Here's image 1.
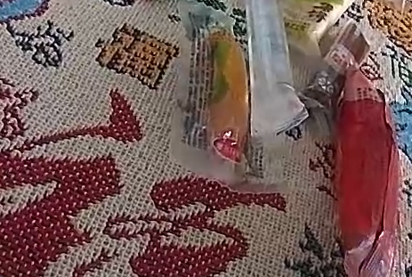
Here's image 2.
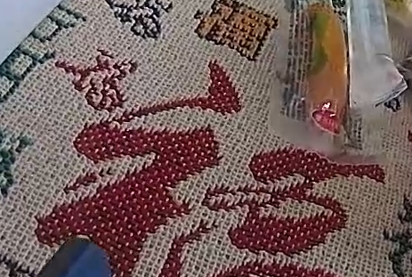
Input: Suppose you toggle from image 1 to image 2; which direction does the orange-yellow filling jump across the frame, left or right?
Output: right
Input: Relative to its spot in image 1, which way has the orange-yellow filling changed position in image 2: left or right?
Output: right
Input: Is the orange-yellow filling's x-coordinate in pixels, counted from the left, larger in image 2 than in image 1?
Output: yes
